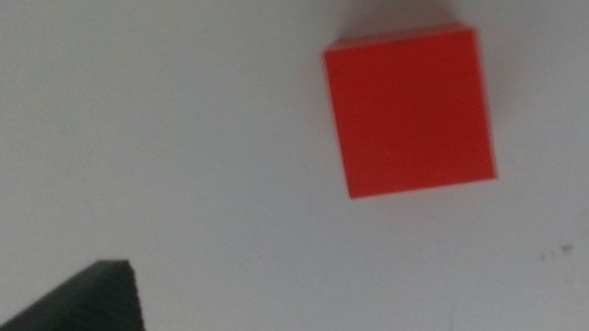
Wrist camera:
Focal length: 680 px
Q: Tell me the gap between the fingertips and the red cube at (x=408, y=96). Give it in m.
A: ~0.100 m.
